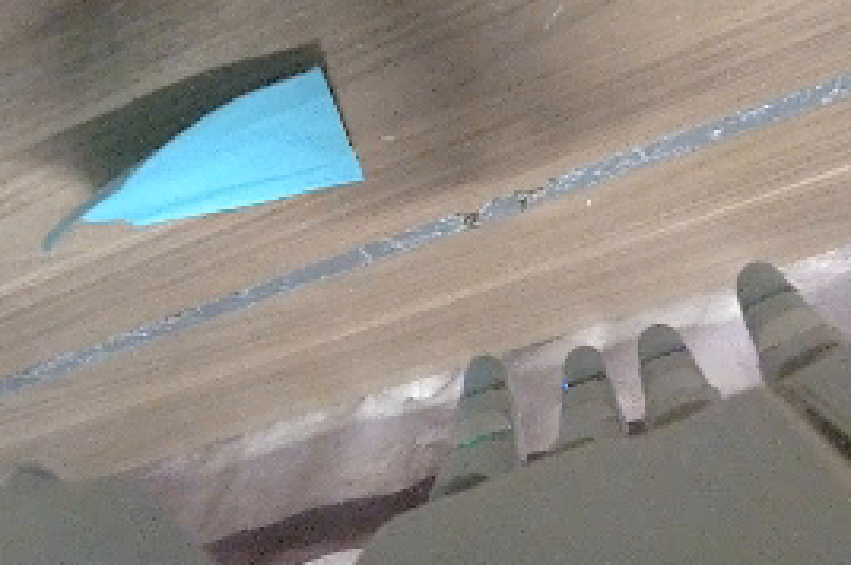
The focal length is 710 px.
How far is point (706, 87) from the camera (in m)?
0.251
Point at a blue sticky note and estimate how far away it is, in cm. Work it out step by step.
Location: (265, 150)
Opposite edges: (79, 222), (340, 122)
Apparent span = √((340 - 79)² + (222 - 122)²) = 280 px
True span ≈ 8.8 cm
Depth = focal length × true span / apparent span = 710 × 8.8 / 280 = 22.3 cm
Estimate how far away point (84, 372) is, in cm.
35.7
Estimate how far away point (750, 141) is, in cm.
30.5
